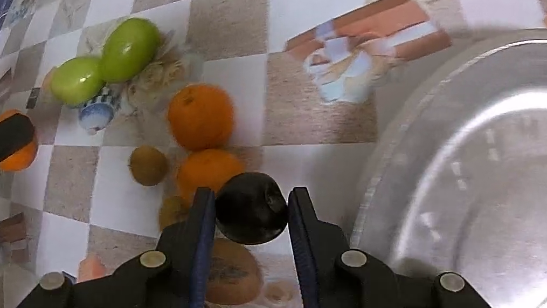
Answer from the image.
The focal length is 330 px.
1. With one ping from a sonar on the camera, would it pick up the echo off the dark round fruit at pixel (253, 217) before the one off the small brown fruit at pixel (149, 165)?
yes
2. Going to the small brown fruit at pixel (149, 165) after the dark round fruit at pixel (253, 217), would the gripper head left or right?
left
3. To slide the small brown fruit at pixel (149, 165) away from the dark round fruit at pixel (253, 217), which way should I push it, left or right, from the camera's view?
left
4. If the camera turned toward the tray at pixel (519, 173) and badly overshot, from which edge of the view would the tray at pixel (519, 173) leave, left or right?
left
